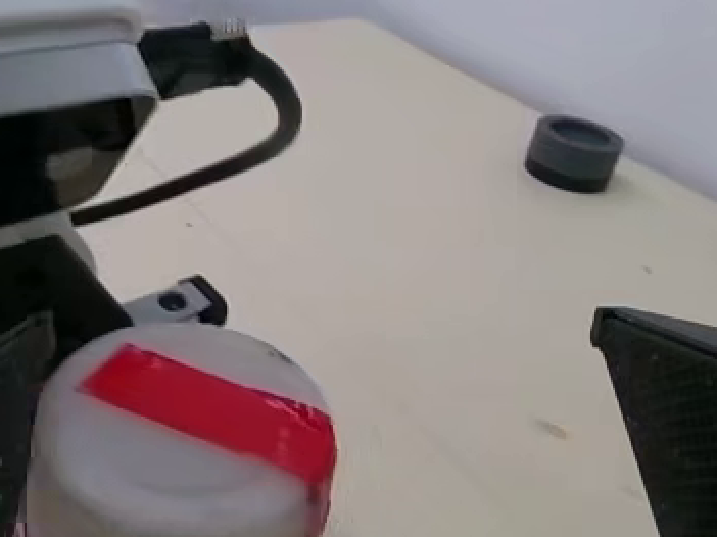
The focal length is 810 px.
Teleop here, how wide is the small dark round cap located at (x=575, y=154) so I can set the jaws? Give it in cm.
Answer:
6.2cm
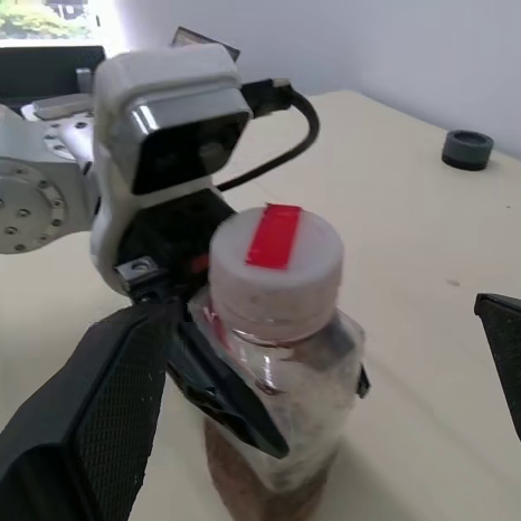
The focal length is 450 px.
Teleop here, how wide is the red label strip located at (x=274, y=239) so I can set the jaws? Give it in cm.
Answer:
1.2cm
